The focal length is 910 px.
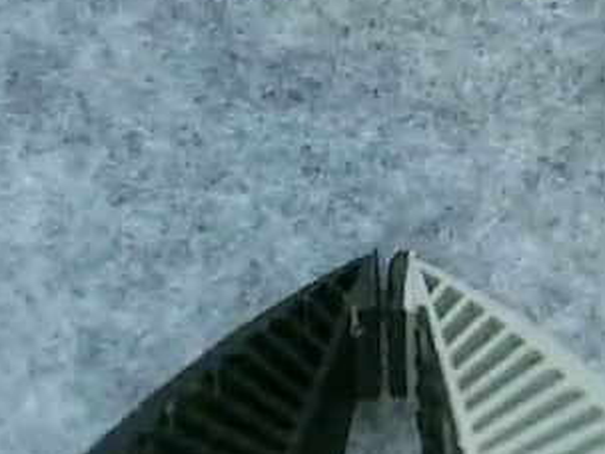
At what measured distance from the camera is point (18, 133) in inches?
5.41

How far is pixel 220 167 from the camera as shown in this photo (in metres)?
0.135

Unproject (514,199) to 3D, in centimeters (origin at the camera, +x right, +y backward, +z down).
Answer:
(3.1, -13.2, -0.4)

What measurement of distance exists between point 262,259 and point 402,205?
22mm

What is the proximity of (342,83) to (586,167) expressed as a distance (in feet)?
0.125

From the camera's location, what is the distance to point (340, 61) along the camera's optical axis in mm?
130

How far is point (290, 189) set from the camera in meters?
0.135

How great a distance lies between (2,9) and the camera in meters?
0.134

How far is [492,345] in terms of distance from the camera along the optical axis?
114 mm

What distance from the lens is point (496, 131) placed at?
0.130 meters

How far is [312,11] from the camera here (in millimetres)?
129

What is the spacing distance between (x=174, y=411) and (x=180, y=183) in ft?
0.131

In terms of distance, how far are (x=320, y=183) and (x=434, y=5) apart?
0.031m

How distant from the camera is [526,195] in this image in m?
0.132

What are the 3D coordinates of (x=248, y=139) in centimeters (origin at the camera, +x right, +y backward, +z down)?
(-0.8, -13.4, -1.3)

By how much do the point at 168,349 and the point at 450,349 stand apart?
0.047 meters

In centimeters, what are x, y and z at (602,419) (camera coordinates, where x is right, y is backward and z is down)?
(3.4, -10.2, 2.2)
